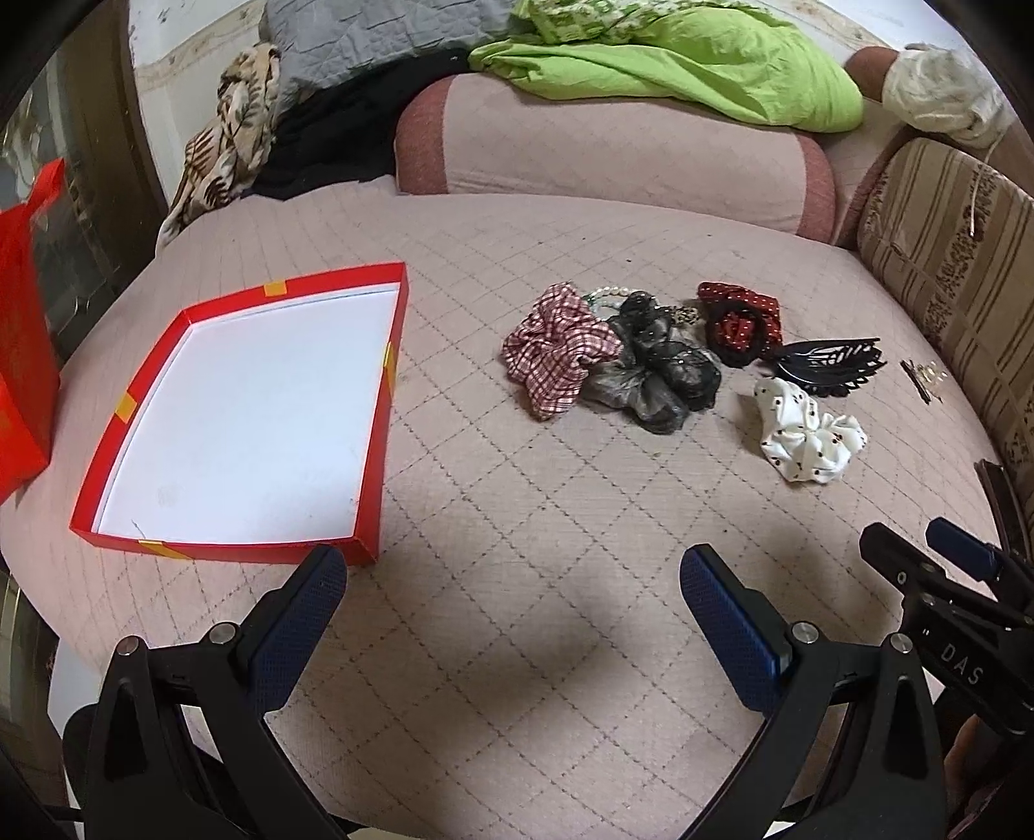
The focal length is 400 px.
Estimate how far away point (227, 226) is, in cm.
50.2
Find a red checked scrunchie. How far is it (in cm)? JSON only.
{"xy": [556, 356], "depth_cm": 21.0}
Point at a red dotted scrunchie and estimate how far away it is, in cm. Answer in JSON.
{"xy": [744, 317], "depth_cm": 28.1}
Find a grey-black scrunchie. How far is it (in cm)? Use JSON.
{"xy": [660, 375], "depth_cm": 22.6}
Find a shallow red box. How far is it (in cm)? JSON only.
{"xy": [382, 401], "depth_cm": 22.5}
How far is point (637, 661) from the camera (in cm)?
15.5
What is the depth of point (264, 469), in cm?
20.9
